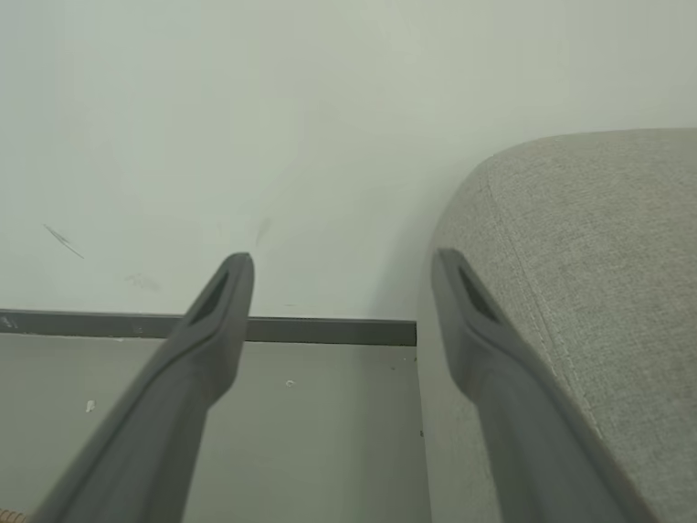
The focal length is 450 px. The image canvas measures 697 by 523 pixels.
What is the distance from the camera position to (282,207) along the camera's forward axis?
0.468 meters

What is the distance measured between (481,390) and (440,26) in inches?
13.31

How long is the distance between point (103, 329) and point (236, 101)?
401 millimetres

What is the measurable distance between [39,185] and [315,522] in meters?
0.454

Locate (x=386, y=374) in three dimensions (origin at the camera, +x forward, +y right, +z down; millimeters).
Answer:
(564, 48, 139)

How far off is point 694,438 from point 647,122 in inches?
12.59

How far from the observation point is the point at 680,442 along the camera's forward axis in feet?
0.497

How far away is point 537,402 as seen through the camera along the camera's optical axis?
0.227ft

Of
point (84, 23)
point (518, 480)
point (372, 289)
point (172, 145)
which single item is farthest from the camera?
point (372, 289)

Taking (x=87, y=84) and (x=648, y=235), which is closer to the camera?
(x=648, y=235)

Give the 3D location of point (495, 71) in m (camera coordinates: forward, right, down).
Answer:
(0.366, 0.119, -0.152)

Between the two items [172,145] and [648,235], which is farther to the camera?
[172,145]

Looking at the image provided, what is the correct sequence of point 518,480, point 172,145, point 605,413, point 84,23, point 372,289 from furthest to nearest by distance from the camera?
1. point 372,289
2. point 172,145
3. point 84,23
4. point 605,413
5. point 518,480

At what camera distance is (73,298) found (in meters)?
0.583

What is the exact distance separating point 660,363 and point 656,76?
0.950 feet

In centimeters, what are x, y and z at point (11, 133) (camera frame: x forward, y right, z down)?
(42.8, -34.1, -12.9)

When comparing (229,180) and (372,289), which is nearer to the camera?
(229,180)

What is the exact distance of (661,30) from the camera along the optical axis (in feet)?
1.103

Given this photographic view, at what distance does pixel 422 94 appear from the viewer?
382 mm

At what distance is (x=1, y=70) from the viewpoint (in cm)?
38.7

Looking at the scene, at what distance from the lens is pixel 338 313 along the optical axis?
1.862ft

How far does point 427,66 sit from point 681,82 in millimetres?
198

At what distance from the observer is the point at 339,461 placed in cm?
48.1
